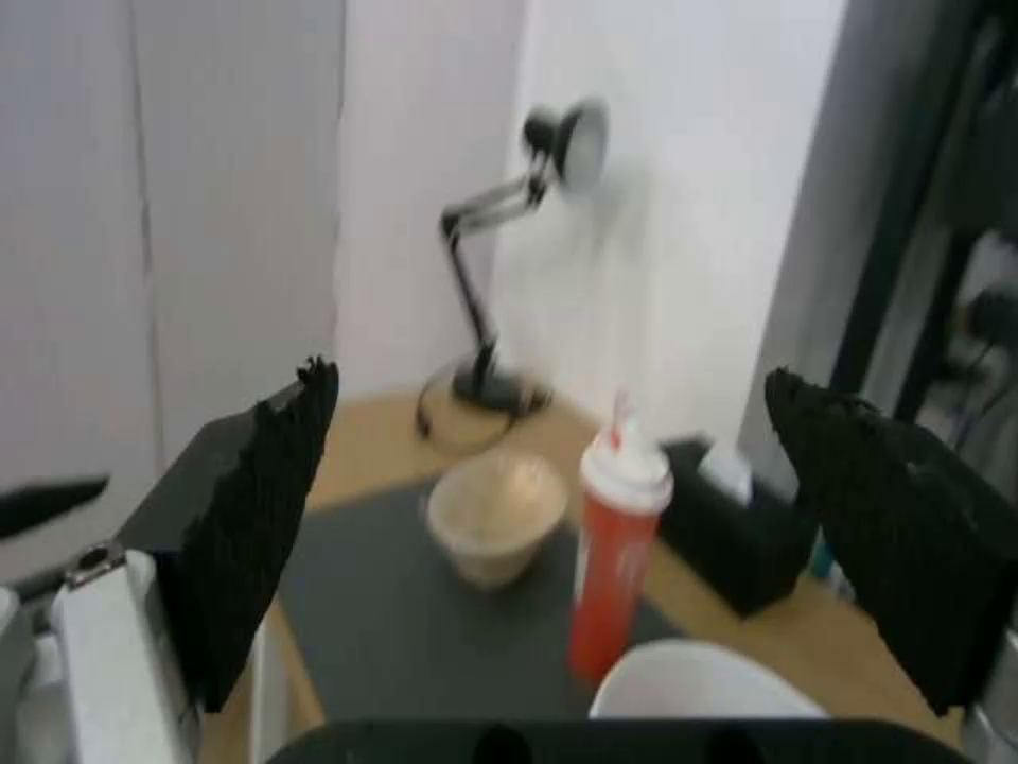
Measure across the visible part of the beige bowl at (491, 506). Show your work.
Actual size ≈ 15.0 cm
Edge pixels: (454, 469), (536, 550)
Size in the image = sqrt((536 - 454)^2 + (550 - 469)^2) = 115 px
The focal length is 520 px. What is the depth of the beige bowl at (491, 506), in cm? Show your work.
Depth = focal length * actual size / size in the image = 520 * 15.0 / 115 = 67.8 cm
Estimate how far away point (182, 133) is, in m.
1.001
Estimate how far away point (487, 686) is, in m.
0.514
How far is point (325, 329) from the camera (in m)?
1.309
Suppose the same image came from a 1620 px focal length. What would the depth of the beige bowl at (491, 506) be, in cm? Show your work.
Depth = focal length * actual size / size in the image = 1620 * 15.0 / 115 = 211.3 cm
